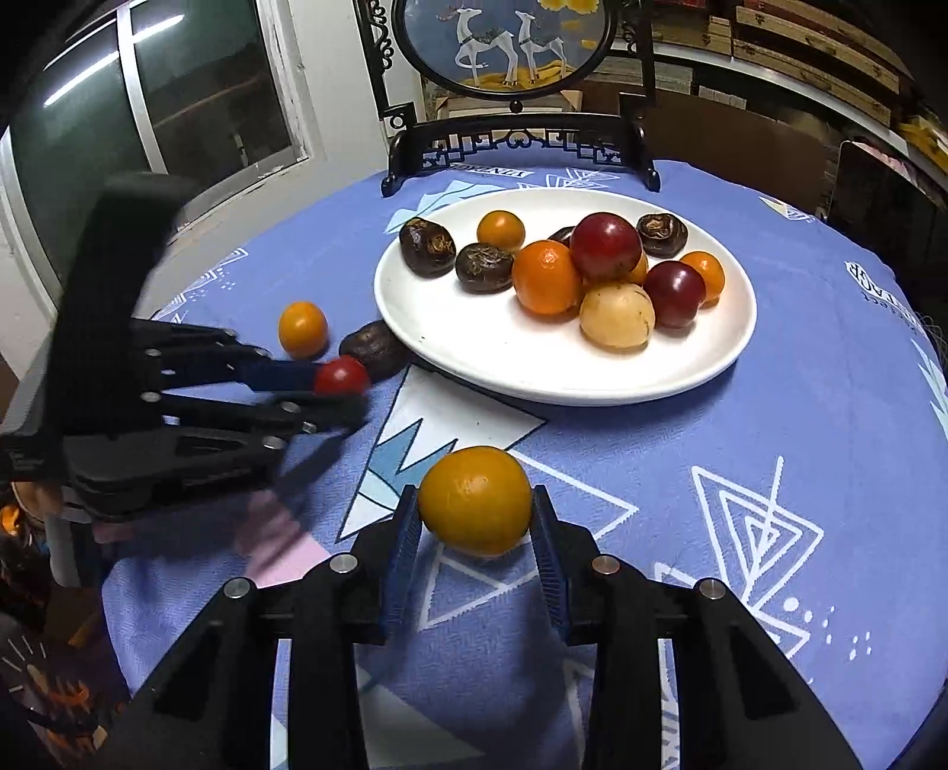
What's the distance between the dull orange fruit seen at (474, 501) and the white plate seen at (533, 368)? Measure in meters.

~0.106 meters

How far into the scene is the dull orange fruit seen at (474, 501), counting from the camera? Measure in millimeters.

~102 millimeters

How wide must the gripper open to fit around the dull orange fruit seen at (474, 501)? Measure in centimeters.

~3.5 centimeters

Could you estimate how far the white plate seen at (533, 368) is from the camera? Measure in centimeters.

~19.2 centimeters

